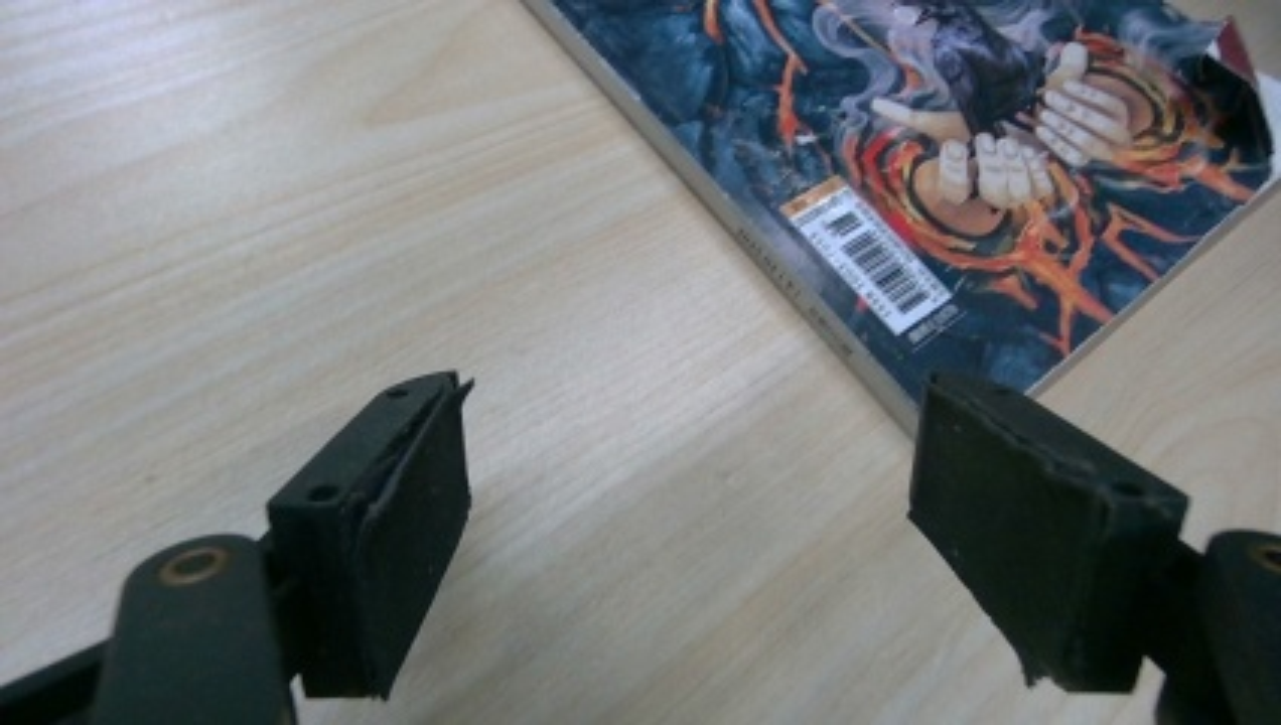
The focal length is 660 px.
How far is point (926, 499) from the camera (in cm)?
9.1
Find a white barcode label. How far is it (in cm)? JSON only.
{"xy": [835, 219], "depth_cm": 15.3}
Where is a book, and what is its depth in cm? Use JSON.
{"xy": [971, 161], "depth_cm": 16.9}
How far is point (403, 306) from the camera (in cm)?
13.5
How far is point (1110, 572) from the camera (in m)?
0.063
